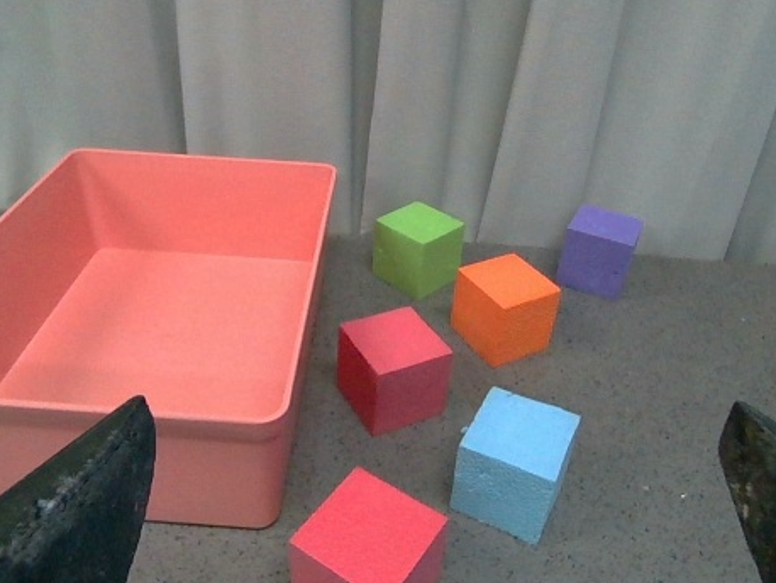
Q: On which side should I place a label so it stays clear of the light sky-blue foam cube at pixel x=515, y=446, right or left? Return JSON.
A: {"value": "left"}
Q: Which would survive longer if the image were gradually cropped from the left: the red cube at pixel x=395, y=361 or the light sky-blue foam cube at pixel x=515, y=446? Return JSON.
A: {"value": "the light sky-blue foam cube"}
